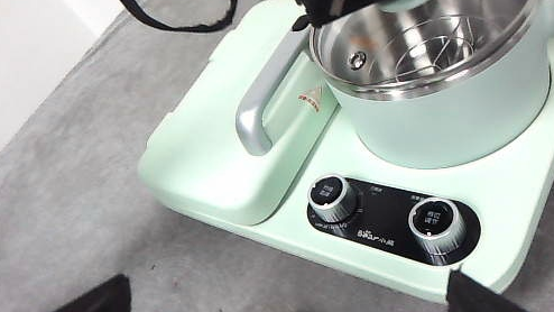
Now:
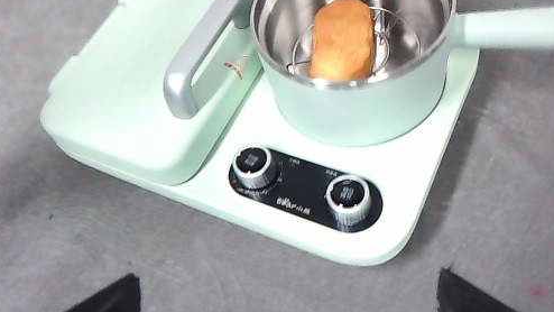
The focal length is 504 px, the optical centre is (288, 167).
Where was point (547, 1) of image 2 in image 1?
out of view
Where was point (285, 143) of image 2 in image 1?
[365, 171]
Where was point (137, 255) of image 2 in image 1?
[227, 301]
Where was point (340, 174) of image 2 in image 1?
[426, 197]
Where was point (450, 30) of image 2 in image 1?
[540, 11]
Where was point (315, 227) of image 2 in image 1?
[402, 260]
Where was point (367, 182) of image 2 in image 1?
[455, 202]
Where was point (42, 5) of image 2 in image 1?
[156, 77]
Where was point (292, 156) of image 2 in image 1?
[373, 184]
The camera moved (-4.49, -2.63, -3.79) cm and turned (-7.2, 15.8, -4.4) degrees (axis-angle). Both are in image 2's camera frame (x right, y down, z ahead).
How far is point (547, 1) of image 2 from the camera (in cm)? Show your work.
Match in image 1: out of view, so can't triangulate
Depth ≈ 53.5 cm
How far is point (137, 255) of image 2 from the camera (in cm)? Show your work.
Match in image 1: (227, 301)
Lens distortion: small
Without the rotation = (227, 301) rotated by (7.2, -15.8, 4.4) degrees = (72, 232)
Shift in x = 72 - 137 = -65 px
Pixels from centre = 72 - 288 = -216 px
Depth = (focal length * move right - pixels from centre * move ahead) / shift = (504 * (-4.49) - (-216) * (-3.79)) / (-65) = (-2262.96 - 818.64) / (-65) = -3081.6 / (-65) = 47.4 cm
